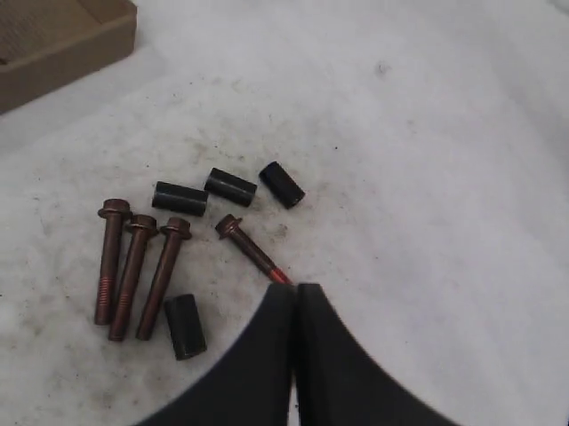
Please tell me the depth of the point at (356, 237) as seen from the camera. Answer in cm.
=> Roughly 33 centimetres.
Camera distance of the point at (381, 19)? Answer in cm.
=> Around 47 centimetres.
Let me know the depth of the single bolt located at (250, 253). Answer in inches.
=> About 11 inches from the camera.
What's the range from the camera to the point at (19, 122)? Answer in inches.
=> Depth: 11 inches.
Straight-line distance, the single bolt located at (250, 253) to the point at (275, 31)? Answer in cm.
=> Roughly 22 centimetres.
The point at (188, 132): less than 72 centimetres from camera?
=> yes
